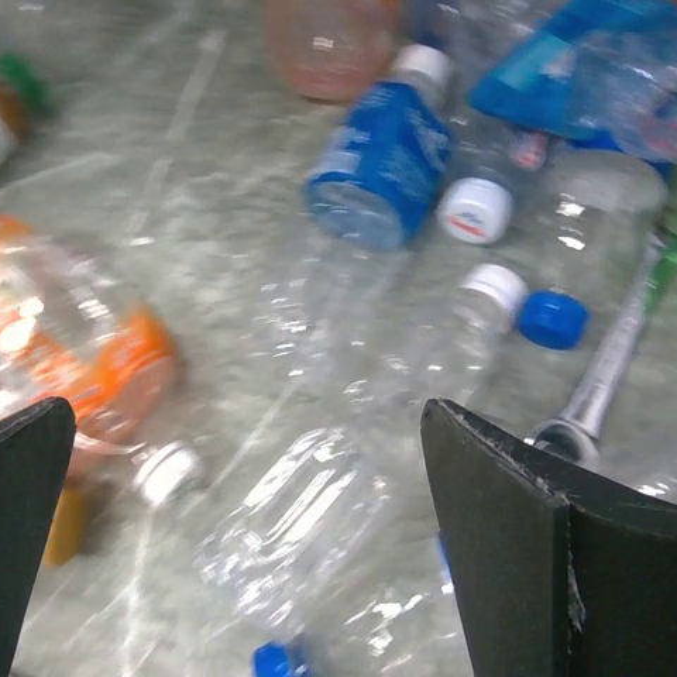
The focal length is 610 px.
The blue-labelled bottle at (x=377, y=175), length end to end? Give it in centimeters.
12.0cm

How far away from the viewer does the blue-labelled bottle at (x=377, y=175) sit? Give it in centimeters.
30.7cm

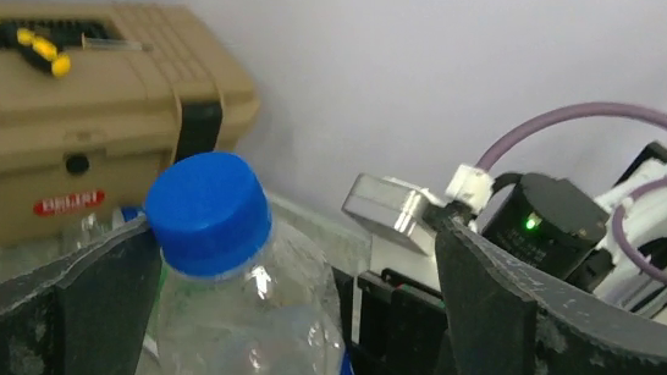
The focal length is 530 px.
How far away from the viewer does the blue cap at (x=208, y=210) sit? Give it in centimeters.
12.7cm

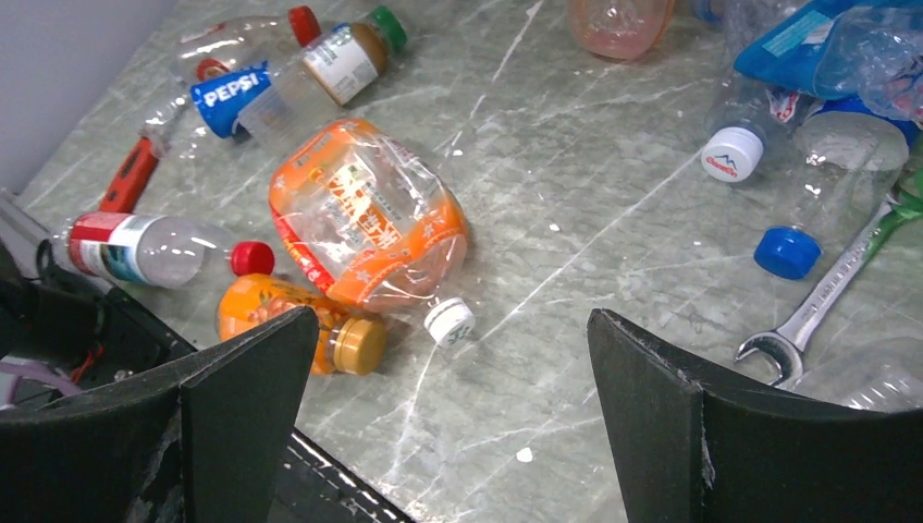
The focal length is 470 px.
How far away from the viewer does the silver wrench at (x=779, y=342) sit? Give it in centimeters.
27.8cm

